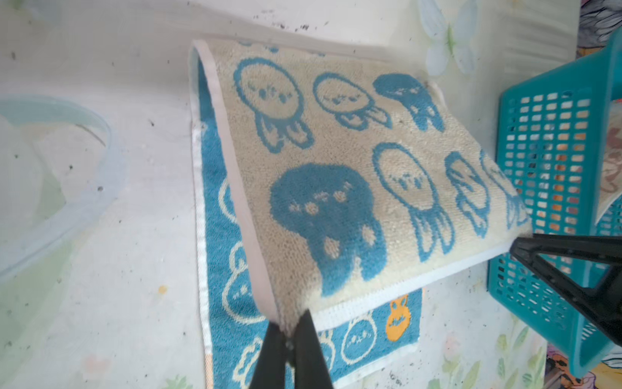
I'd like the distance from the camera to the surface at column 346, row 107.
18.2 centimeters

I want to know how far the surface at column 293, row 256 is from the camera.
9.9 centimeters

What is the depth value of the surface at column 83, row 337?
16.3 centimeters

Tell me if the surface at column 500, row 24 is nearer to the camera than 70 centimeters.
Yep

From this vantage point, how far off is the surface at column 49, row 381?
15.7 centimeters

What is the depth value of the surface at column 489, row 235?
19.5 centimeters

How much is the distance from the surface at column 346, row 107 to the surface at column 500, row 24?
31.0 centimeters

